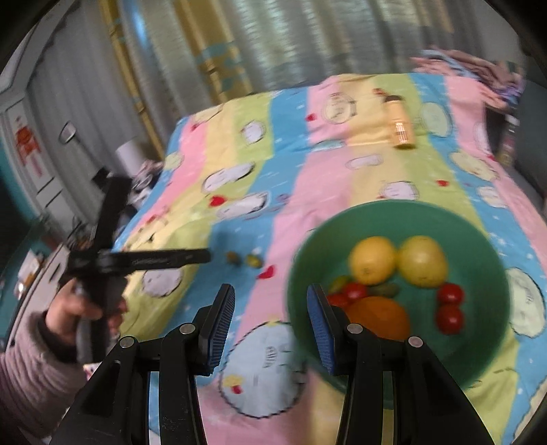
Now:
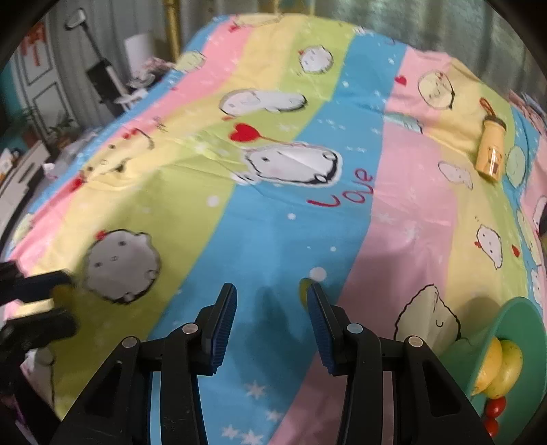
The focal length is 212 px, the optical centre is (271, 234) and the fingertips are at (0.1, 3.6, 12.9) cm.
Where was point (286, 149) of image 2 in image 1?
[238, 201]
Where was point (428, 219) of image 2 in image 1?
[320, 201]
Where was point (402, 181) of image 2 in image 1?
[312, 187]
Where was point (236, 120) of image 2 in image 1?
[212, 194]
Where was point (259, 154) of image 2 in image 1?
[225, 208]
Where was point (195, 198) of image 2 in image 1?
[195, 239]
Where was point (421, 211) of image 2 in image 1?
[319, 199]
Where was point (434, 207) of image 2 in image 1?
[331, 192]
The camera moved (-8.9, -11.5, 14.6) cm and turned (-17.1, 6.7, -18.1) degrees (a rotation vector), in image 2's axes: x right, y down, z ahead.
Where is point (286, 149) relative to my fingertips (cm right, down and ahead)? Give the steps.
Same point in image 1: (238, 201)
Lens distortion: small
With the camera's turn undone = (238, 201) rotated by (17.1, -6.7, 18.1) degrees = (232, 116)
Shift in x = 232 - 286 = -54 px
Pixels from centre = 232 - 271 = -39 px
Depth = (focal length × move right - pixels from centre × move ahead) / shift = (212 × (-8.9) - (-39) × 14.6) / (-54) = (-1886.8 - (-569.4)) / (-54) = -1317.4 / (-54) = 24.4 cm
Right of the camera ≈ 1.8 cm
Down from the camera ≈ -10.5 cm
Offset = (right, down, depth) - fingertips = (1.8, -10.5, 24.4) - (0.1, 3.6, 12.9) = (1.7, -14.1, 11.5) cm
Between the fingers? no
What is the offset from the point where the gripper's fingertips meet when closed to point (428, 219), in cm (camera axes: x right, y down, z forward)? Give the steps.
Same point in image 1: (320, 201)
Lens distortion: too large to triangulate
Depth ≈ 17.2 cm
Right of the camera ≈ 16.0 cm
Down from the camera ≈ -1.5 cm
Offset = (right, down, depth) - fingertips = (16.0, -1.5, 17.2) - (0.1, 3.6, 12.9) = (15.9, -5.1, 4.3) cm
Between the fingers? no
